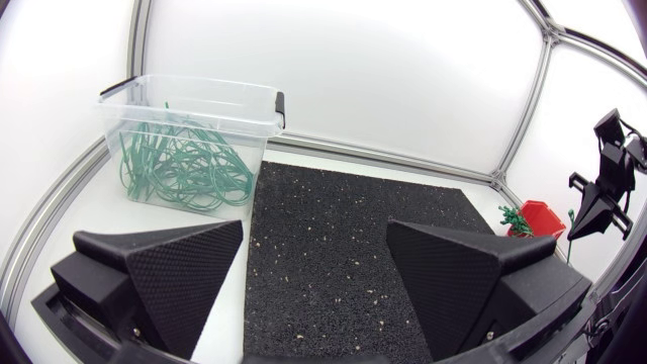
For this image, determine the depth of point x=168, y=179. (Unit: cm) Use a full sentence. The depth of point x=168, y=179 is 28.0 cm.
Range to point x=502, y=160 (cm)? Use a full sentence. From the lens, point x=502, y=160 is about 74.6 cm away.
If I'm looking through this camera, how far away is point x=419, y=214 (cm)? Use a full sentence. Looking through the camera, point x=419, y=214 is about 45.5 cm away.
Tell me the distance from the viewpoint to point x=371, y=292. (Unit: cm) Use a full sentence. The camera sees point x=371, y=292 at a depth of 27.0 cm.
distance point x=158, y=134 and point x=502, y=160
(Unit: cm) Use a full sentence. The actual distance between point x=158, y=134 and point x=502, y=160 is close to 113.5 cm.
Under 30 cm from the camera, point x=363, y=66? No.
